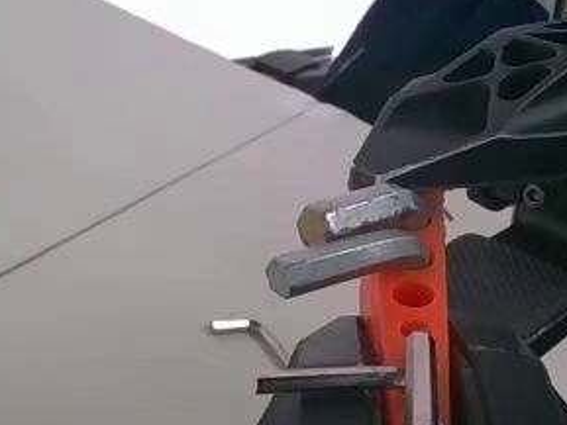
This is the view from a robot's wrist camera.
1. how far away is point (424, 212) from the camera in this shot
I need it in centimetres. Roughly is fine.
The depth is 9 centimetres.
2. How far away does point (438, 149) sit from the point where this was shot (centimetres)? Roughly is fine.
Somewhere near 10 centimetres.
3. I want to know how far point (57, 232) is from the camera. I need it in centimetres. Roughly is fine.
Roughly 39 centimetres from the viewpoint.
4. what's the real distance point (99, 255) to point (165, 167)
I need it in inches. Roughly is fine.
~5 inches
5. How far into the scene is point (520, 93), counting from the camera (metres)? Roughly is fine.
Its depth is about 0.11 metres.
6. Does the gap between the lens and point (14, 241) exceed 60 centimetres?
No.
